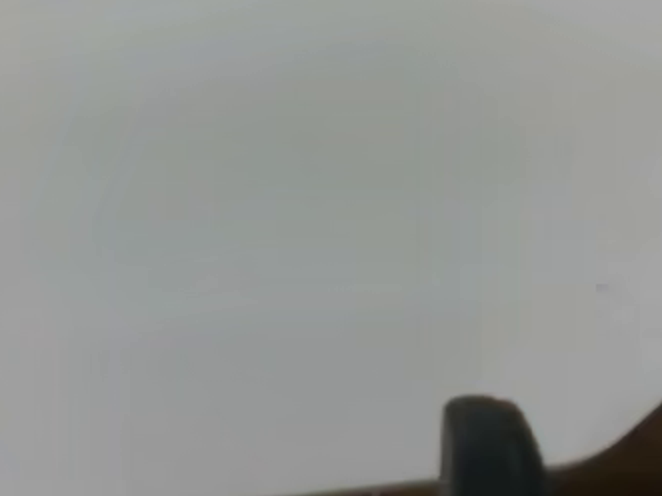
<question>Let me know the depth of point x=557, y=79. Measure in cm. Digits only.</question>
<answer>50.3</answer>
<question>Checking: how far is point x=241, y=43 from my camera right now in cm? Digits only.</question>
<answer>51.5</answer>
<question>Give me the depth of point x=587, y=435. Measure in cm. Digits only.</question>
<answer>45.7</answer>
<question>How far away from the viewer does point x=617, y=195 sit in cm? Digits only.</question>
<answer>48.6</answer>
